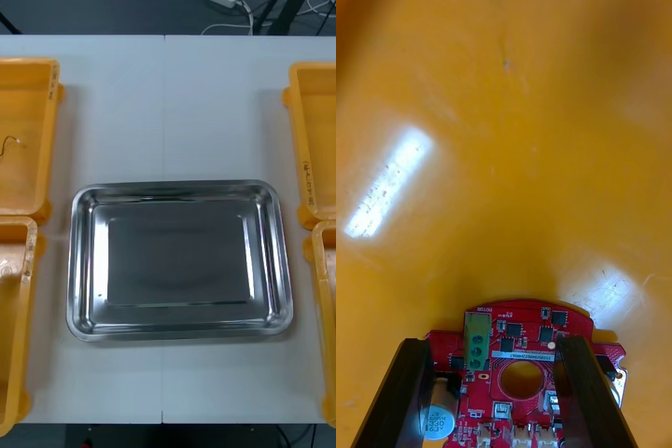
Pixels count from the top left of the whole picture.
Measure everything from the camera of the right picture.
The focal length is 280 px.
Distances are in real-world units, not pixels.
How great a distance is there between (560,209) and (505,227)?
0.071 feet

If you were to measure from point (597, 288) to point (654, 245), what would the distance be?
1.11 inches

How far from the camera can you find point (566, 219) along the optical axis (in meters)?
0.104

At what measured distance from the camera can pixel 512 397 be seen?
0.120 meters

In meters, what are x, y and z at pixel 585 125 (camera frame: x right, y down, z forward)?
(0.030, -0.031, 0.093)

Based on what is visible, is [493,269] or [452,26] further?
[493,269]

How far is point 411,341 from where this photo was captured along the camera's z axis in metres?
0.095

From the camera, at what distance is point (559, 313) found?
114 millimetres

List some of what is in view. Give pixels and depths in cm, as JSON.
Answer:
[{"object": "board", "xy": [522, 336], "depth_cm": 11.5}]

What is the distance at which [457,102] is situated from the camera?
90mm

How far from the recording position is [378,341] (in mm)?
122

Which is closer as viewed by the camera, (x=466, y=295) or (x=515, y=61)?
(x=515, y=61)

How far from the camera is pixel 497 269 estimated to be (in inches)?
4.34

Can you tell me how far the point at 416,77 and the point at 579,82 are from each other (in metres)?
0.053

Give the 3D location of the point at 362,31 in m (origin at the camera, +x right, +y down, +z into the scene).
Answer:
(-0.042, -0.057, 0.084)

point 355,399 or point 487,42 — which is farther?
point 355,399

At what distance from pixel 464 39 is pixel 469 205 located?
0.054 m

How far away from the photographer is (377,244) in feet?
0.349
